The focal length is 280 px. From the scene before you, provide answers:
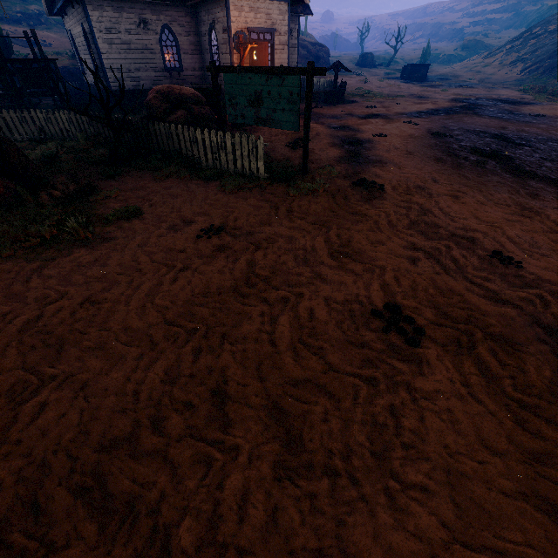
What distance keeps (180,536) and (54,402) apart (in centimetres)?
167

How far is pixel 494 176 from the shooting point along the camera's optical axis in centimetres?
739

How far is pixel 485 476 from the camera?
2072 mm

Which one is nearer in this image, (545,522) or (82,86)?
(545,522)

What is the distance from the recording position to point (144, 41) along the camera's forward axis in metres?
16.1

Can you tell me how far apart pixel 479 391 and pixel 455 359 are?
363 mm

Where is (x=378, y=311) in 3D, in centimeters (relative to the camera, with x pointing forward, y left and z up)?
(336, -120, -39)

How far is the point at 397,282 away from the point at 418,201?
10.2 feet

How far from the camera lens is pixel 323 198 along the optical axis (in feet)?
20.2

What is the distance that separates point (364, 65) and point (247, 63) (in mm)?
45363

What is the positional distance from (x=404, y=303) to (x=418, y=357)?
79 centimetres

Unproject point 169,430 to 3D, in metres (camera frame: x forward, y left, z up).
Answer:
(2.33, 0.91, -1.26)

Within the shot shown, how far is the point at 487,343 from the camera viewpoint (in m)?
3.02

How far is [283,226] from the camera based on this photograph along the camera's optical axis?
5.20m

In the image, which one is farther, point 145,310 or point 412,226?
point 412,226

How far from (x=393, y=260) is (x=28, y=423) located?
4.61m

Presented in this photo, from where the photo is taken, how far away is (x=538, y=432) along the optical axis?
2.31m

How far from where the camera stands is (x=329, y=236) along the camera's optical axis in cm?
488

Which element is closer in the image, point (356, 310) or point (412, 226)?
point (356, 310)

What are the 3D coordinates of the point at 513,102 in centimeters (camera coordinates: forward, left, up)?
(1906, -1599, 1206)

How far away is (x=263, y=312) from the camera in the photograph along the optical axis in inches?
135

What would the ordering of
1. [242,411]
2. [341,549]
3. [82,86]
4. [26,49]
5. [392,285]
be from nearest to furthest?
[341,549], [242,411], [392,285], [82,86], [26,49]

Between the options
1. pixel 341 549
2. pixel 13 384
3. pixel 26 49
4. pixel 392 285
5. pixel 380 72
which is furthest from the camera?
pixel 380 72
